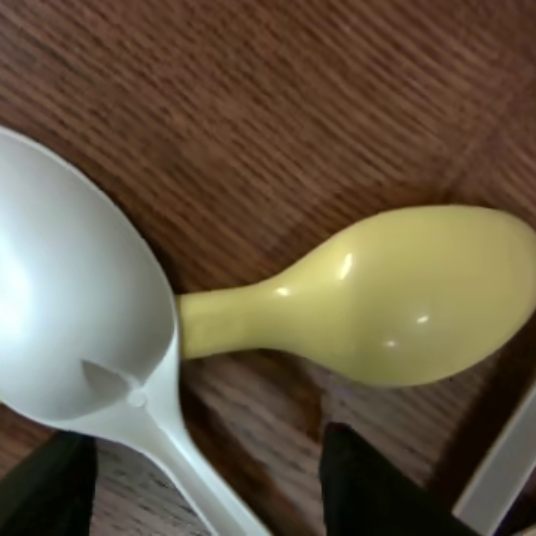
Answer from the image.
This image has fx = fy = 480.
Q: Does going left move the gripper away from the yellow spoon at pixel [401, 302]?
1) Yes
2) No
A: 1)
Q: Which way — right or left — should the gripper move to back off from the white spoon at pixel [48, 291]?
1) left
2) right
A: 2)
